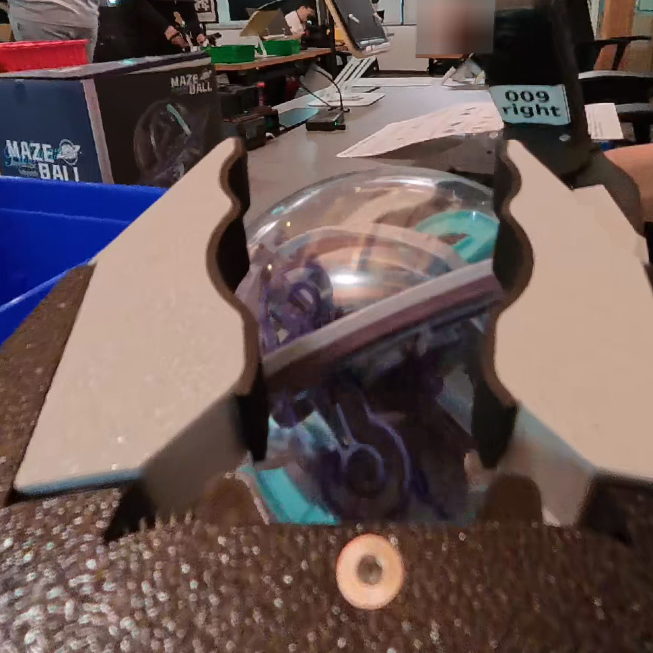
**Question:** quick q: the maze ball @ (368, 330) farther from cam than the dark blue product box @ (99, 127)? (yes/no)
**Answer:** no

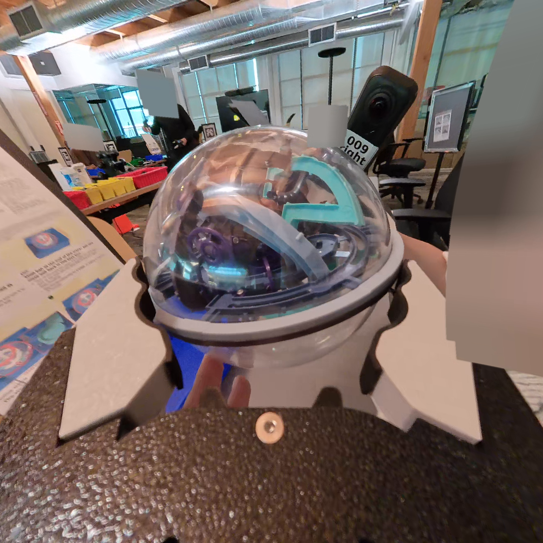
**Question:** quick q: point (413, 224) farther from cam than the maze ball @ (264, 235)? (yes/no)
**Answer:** yes

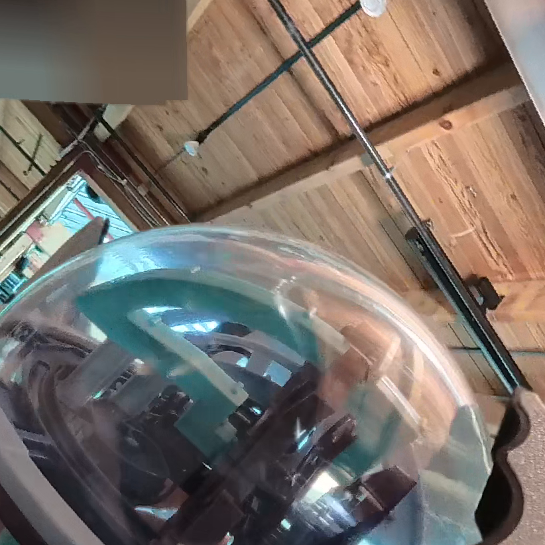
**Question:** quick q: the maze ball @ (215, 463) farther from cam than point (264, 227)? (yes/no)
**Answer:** no

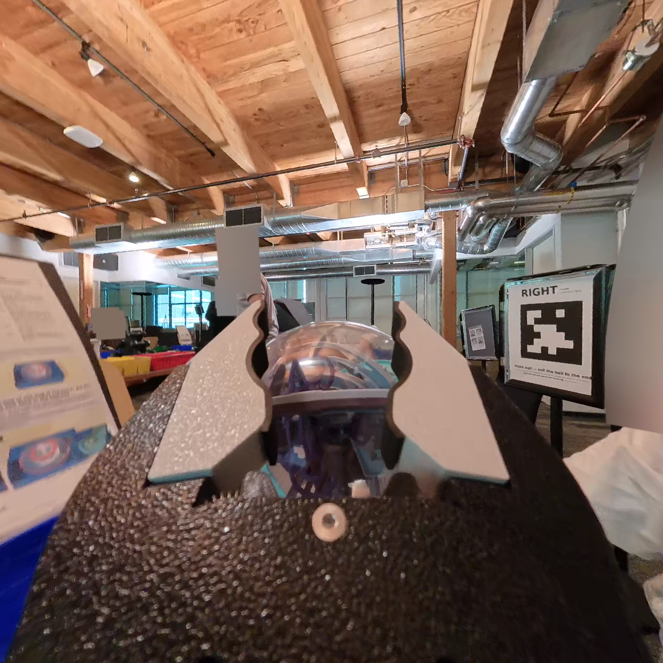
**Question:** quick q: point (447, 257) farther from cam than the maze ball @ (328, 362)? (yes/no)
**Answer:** yes

